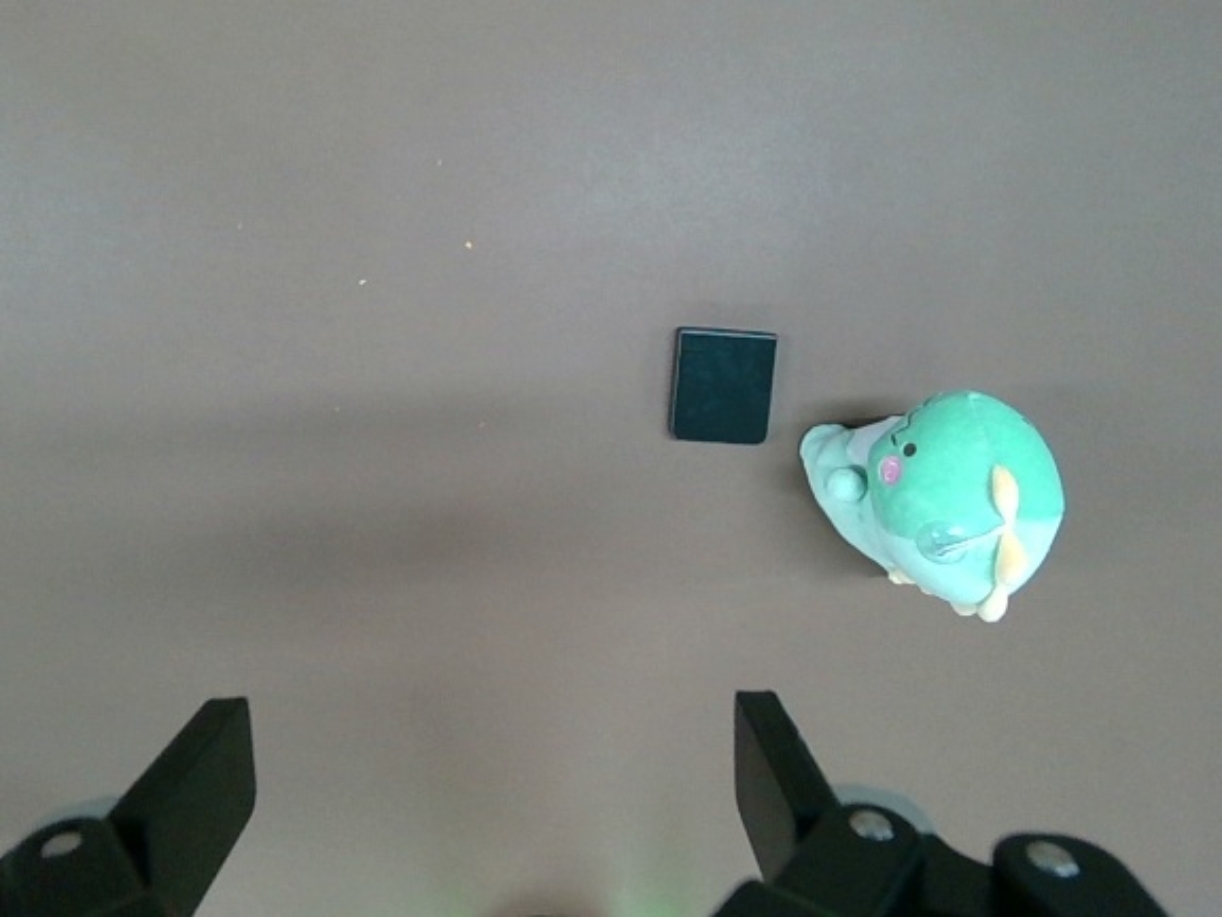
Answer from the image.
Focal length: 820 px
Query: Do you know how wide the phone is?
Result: approximately 7.5 cm
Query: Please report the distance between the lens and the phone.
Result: approximately 60.7 cm
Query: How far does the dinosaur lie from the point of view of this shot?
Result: approximately 45.5 cm
